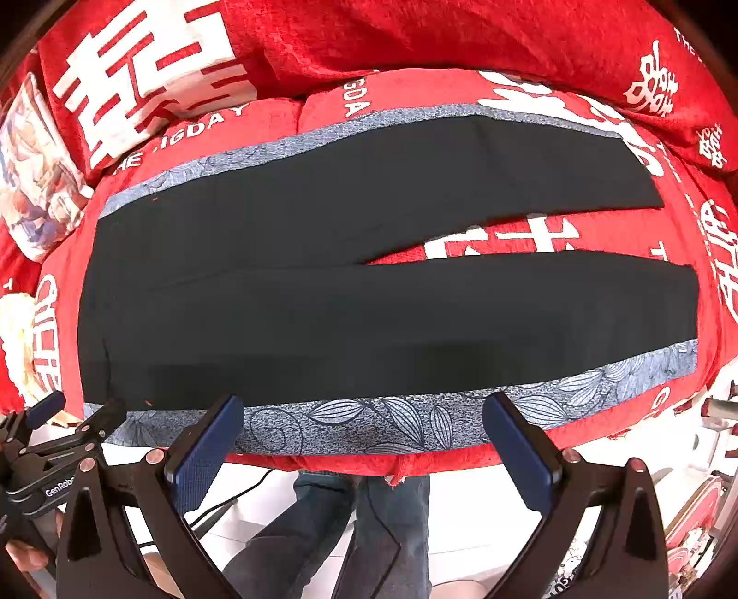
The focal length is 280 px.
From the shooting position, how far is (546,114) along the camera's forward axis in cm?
25.7

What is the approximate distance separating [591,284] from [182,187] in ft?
1.492

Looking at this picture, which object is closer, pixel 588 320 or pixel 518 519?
pixel 588 320

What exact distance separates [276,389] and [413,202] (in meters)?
0.209

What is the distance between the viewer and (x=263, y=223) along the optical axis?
257 mm

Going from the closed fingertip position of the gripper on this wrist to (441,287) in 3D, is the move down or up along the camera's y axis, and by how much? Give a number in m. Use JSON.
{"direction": "up", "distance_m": 0.058}

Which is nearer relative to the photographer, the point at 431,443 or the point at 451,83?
the point at 431,443

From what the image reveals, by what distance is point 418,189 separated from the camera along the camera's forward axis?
0.242 metres

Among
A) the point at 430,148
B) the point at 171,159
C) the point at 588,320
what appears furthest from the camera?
the point at 171,159

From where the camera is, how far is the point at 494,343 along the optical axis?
21.9 centimetres

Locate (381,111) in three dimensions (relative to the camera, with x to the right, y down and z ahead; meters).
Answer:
(0.022, -0.233, 0.267)

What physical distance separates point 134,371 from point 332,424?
229 mm

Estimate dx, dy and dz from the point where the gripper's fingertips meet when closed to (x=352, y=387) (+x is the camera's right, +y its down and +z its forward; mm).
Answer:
(-9, 26, 107)

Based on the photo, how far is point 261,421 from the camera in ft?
0.793

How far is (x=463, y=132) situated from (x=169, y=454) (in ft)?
1.134

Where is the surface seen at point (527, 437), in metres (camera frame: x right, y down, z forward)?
(0.056, 0.042, 0.078)

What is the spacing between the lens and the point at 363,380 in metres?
0.235

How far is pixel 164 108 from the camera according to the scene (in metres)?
0.283

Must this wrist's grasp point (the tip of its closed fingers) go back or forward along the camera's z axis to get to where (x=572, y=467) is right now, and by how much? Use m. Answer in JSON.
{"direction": "back", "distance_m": 0.071}

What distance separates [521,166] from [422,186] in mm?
117

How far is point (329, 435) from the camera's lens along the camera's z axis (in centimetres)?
23.6

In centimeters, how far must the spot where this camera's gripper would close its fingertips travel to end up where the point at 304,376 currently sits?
12.5

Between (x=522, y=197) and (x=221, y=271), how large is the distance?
30.1cm

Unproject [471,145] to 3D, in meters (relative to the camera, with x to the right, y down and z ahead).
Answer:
(0.114, -0.176, 0.244)

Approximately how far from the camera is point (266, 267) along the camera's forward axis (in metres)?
0.248

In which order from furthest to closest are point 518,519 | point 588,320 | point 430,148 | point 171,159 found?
point 518,519, point 171,159, point 430,148, point 588,320

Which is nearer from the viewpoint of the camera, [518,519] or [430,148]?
[430,148]
